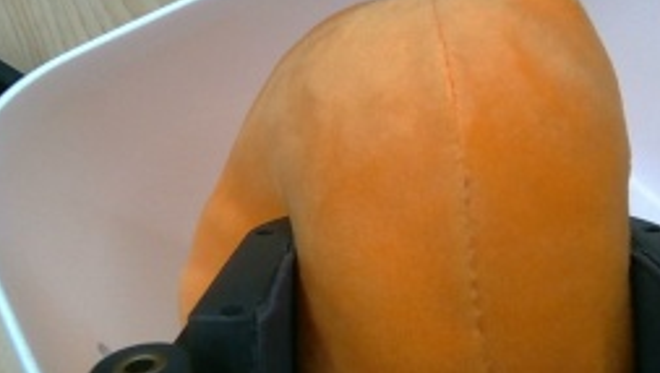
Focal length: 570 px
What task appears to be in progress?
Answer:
Grasping a soft object at a container.
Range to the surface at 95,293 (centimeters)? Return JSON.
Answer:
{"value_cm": 16.5}
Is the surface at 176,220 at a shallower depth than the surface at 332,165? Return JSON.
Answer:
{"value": false}
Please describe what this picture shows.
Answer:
A black gripper holds a soft orange object with a stitched seam, with a white container and part of a wooden surface behind it.
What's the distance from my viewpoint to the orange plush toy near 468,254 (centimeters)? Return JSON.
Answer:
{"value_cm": 7.1}
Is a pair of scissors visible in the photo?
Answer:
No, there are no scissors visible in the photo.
